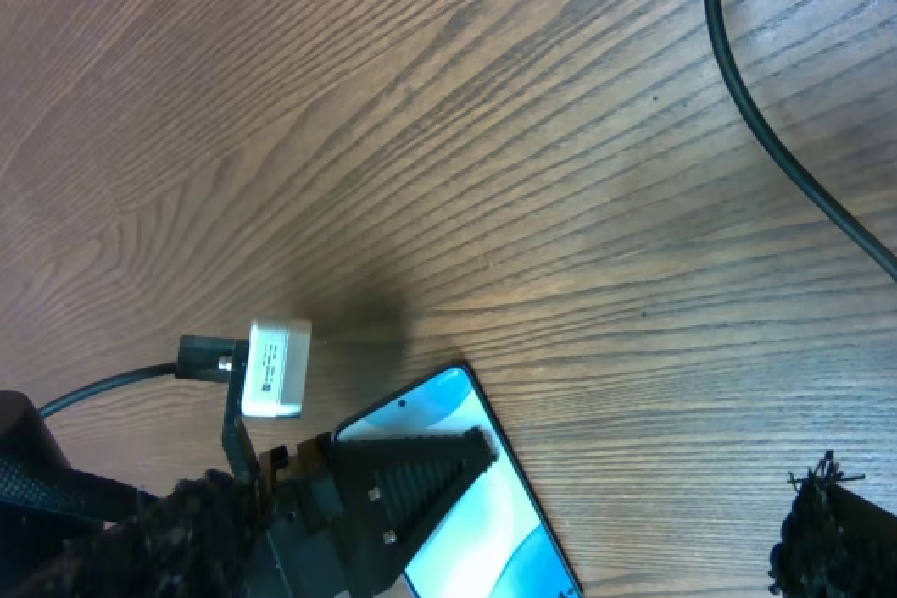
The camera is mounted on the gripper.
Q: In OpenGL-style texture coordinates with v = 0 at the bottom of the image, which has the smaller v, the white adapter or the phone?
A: the phone
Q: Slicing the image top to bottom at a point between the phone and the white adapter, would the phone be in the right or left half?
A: right
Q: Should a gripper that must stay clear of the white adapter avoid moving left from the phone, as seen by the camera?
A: yes
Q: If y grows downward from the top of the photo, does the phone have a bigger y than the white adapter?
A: yes
